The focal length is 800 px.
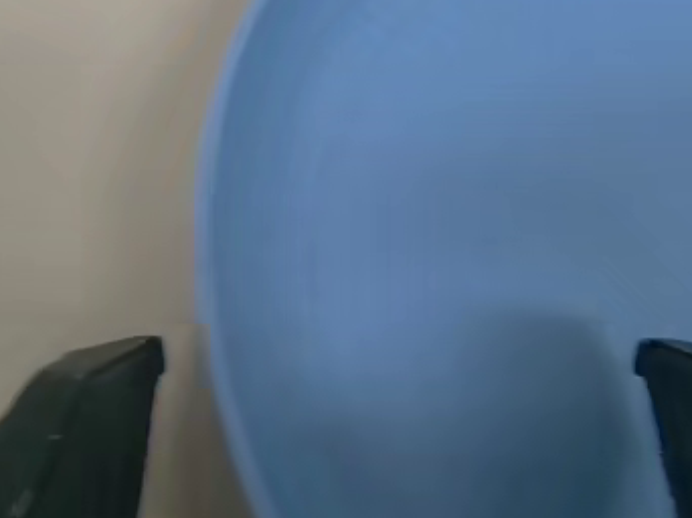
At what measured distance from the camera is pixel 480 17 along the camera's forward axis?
130 mm

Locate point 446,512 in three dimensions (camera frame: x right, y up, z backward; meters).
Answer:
(0.013, -0.032, -0.100)

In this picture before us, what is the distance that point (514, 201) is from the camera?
0.389ft

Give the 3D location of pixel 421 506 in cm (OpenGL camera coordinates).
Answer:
(0.9, -3.1, -10.0)

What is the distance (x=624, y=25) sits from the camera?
5.29 inches

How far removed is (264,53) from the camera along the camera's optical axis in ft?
0.375

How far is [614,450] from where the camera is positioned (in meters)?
0.106

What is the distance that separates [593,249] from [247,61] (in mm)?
56

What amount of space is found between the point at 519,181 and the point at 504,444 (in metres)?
0.040

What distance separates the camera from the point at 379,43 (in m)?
0.124

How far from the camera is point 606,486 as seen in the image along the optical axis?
0.104 m

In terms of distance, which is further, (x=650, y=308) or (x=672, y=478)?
(x=650, y=308)

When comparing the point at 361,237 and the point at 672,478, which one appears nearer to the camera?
the point at 672,478

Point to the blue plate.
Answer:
(606, 209)

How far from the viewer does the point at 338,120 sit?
119 mm

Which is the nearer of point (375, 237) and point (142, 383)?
point (142, 383)

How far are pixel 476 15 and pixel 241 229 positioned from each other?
5.4cm

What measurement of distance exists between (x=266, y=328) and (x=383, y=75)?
0.145ft
